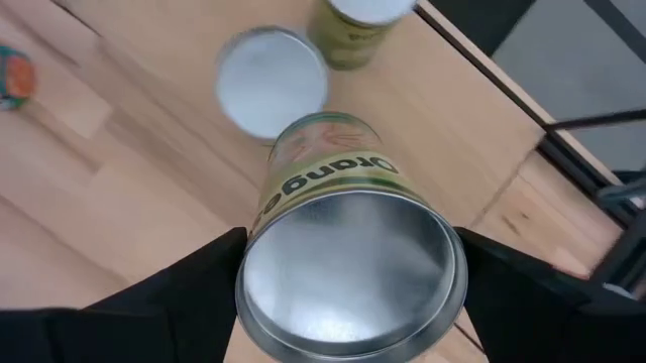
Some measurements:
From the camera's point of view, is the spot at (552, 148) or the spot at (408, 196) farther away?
spot at (552, 148)
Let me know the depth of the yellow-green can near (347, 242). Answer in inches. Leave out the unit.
3.9
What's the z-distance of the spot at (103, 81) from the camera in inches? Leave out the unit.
12.7
